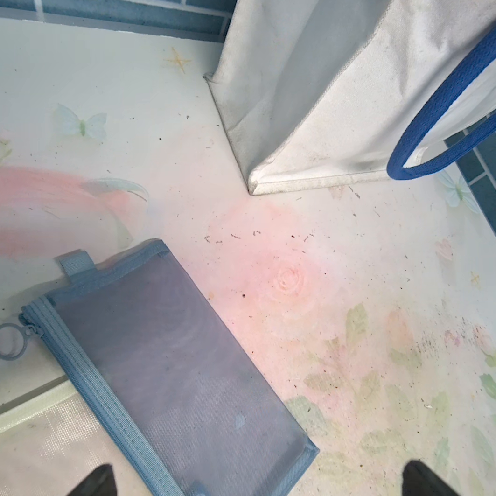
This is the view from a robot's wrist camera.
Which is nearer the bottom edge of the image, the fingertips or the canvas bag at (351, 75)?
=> The fingertips
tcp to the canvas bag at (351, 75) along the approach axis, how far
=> 22.4 cm
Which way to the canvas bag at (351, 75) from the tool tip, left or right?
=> Right
